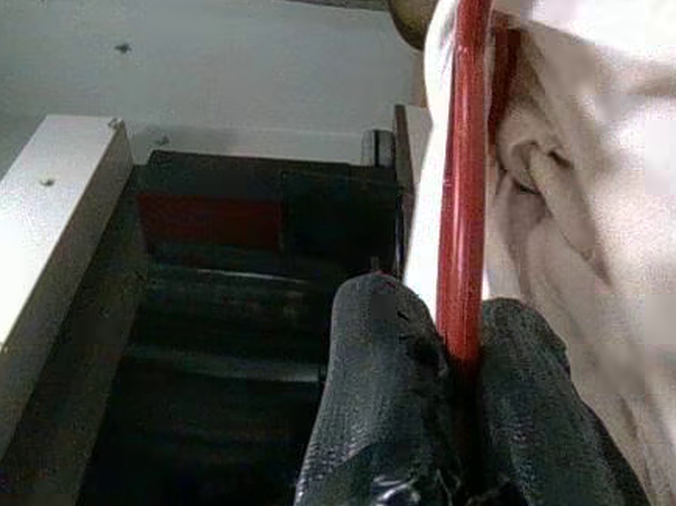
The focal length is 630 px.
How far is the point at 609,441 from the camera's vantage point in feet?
0.22

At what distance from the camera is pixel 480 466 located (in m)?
0.07

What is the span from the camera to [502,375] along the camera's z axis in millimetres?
71

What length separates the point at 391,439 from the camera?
0.06m

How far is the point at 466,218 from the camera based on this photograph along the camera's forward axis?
0.08m

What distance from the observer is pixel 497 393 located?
68mm

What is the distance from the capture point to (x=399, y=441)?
60mm

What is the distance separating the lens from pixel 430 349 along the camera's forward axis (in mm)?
73

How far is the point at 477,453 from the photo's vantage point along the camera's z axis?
0.220 feet

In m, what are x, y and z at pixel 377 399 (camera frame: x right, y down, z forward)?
(0.004, 0.015, 0.065)
